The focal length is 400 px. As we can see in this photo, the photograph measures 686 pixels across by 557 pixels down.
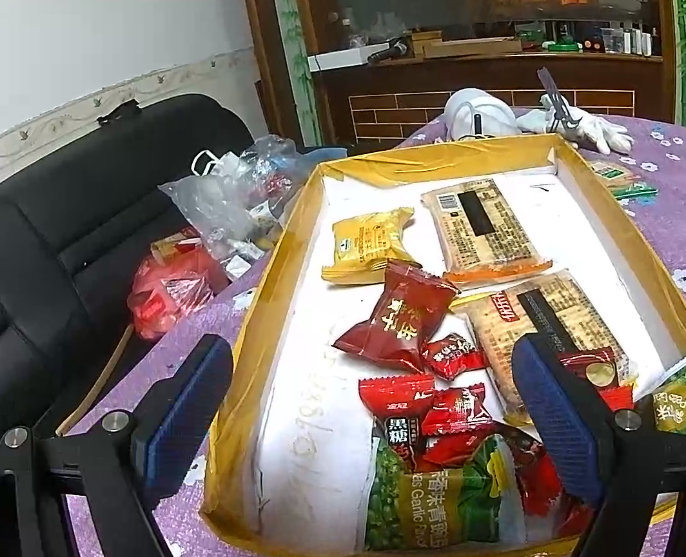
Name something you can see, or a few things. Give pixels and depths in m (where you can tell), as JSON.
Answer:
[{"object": "yellow cake packet", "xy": [367, 245], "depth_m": 0.260}, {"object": "shallow yellow-edged cardboard tray", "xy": [275, 295], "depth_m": 0.247}, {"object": "green pea packet", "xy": [436, 496], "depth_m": 0.135}, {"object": "black sofa", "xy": [4, 271]}]

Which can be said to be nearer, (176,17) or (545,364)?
(545,364)

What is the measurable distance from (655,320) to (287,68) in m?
1.681

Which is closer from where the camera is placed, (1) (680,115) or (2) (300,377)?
(2) (300,377)

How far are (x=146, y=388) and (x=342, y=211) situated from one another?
0.723 ft

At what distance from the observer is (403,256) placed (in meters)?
0.254

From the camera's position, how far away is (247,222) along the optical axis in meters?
1.017

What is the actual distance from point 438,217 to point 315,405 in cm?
16.2

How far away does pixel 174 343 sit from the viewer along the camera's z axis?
27.4 cm

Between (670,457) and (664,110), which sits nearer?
(670,457)

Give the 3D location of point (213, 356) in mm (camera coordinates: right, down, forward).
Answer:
(-35, 21, 102)

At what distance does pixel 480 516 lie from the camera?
0.433 feet

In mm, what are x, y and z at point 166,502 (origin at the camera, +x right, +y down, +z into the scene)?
(-94, 121, 172)

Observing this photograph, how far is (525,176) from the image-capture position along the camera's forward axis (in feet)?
1.060

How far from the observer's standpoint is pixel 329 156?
124.0 cm

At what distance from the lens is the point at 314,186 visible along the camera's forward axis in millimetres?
341

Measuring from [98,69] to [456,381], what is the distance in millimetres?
1427

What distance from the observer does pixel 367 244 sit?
26.1 cm
